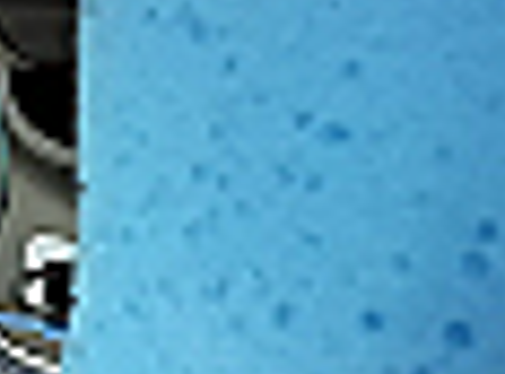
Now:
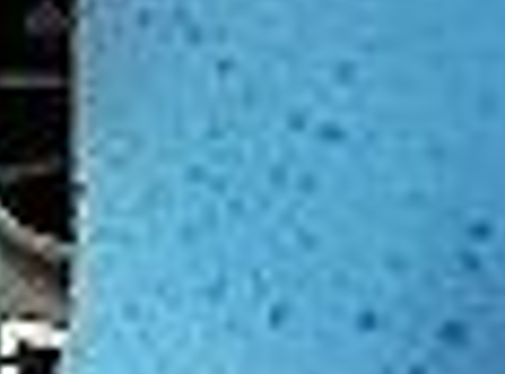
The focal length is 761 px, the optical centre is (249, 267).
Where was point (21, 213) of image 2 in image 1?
[43, 120]
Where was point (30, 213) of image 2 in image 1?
[52, 120]
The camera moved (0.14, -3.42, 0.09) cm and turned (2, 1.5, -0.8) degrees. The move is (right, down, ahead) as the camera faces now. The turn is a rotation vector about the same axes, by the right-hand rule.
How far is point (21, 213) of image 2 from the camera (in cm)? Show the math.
In image 1: (43, 120)
Lens distortion: small
Without the rotation = (43, 120) rotated by (-2, -1.5, 0.8) degrees = (25, 143)
Parallax in y = 143 - 213 = -70 px
Pixels from centre = 143 - 267 = -124 px
Depth = (focal length × move down - pixels from centre × move ahead) / parallax = (761 × (-3.42) - (-124) × 0.09) / (-70) = (-2602.62 - (-11.16)) / (-70) = -2591.46 / (-70) = 37.0 cm
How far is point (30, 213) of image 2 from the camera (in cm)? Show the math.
In image 1: (52, 120)
Lens distortion: small
Without the rotation = (52, 120) rotated by (-2, -1.5, 0.8) degrees = (34, 144)
Parallax in y = 144 - 213 = -69 px
Pixels from centre = 144 - 267 = -123 px
Depth = (focal length × move down - pixels from centre × move ahead) / parallax = (761 × (-3.42) - (-123) × 0.09) / (-69) = (-2602.62 - (-11.07)) / (-69) = -2591.55 / (-69) = 37.6 cm
